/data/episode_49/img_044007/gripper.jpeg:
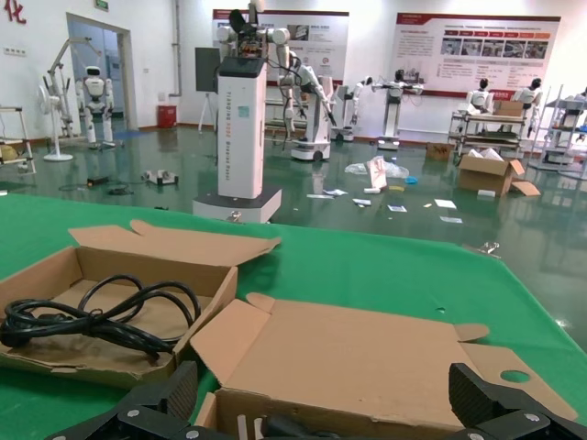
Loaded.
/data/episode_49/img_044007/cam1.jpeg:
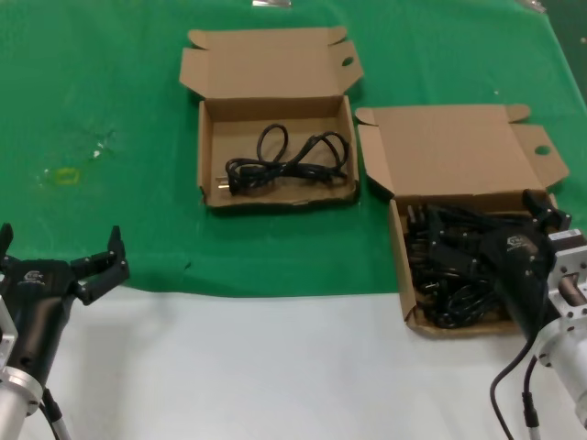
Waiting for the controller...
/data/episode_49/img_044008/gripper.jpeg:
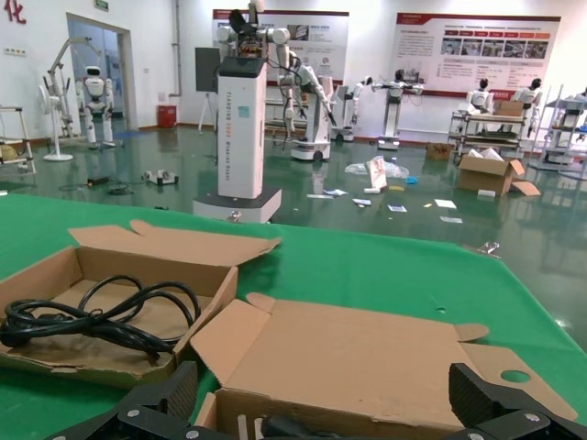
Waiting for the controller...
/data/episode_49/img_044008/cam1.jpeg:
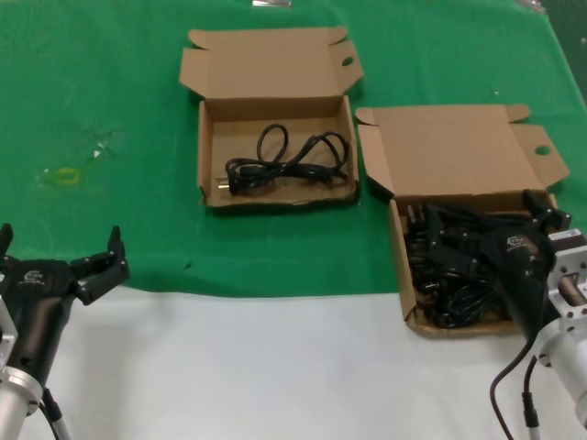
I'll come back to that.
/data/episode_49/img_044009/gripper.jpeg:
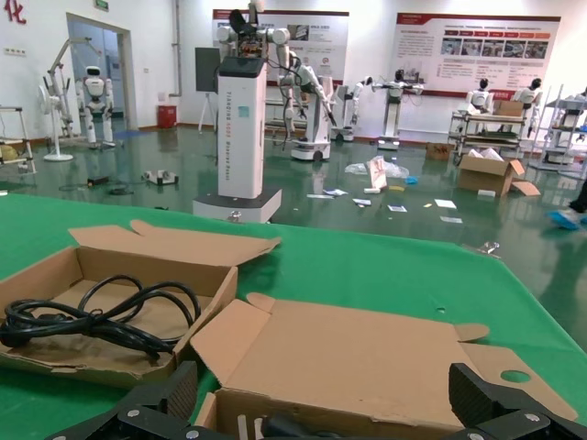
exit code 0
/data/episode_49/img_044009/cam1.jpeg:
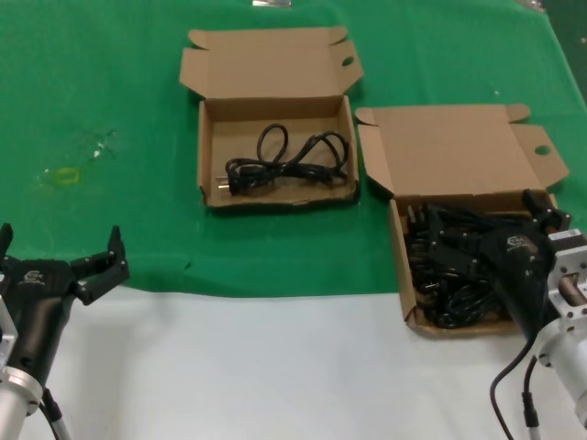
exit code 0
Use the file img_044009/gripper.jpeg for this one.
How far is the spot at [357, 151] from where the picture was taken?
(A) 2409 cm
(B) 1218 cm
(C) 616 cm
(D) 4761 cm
C

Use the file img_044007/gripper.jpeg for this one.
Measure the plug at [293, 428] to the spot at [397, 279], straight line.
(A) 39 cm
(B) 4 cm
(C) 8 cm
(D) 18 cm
A

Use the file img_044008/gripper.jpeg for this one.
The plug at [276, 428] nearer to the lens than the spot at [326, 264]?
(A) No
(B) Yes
B

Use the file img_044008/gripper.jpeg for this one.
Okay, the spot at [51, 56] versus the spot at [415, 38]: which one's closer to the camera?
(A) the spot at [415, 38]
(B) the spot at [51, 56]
B

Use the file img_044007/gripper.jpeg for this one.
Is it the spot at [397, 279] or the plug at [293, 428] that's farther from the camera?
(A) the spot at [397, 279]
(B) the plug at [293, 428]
A

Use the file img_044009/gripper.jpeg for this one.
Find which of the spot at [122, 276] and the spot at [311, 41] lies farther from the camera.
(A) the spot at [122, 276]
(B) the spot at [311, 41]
B

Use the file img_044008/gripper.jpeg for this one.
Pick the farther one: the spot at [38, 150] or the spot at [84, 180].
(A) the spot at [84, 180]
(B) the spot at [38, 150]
B

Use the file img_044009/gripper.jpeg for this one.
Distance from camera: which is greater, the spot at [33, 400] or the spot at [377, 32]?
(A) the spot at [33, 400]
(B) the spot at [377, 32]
B

